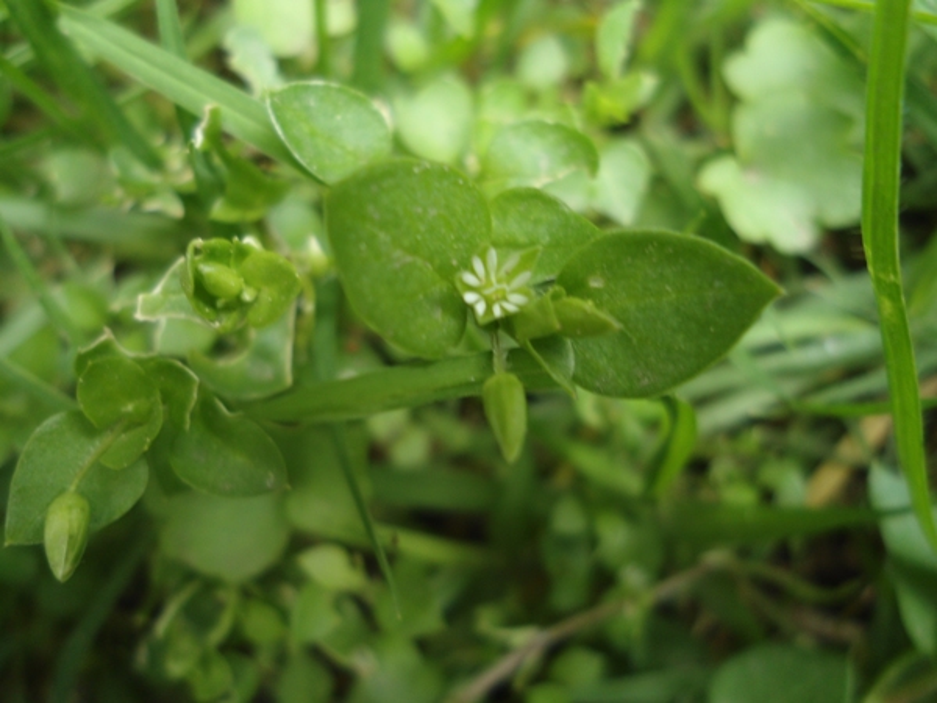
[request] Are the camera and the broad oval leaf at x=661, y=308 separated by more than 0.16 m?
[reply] No.
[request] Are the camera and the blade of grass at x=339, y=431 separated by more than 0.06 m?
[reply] Yes.
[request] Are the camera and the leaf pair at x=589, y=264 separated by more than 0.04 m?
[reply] Yes.
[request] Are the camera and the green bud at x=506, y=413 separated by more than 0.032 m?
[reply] Yes.
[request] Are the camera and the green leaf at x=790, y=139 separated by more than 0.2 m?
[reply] No.
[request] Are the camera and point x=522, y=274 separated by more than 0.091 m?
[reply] No.
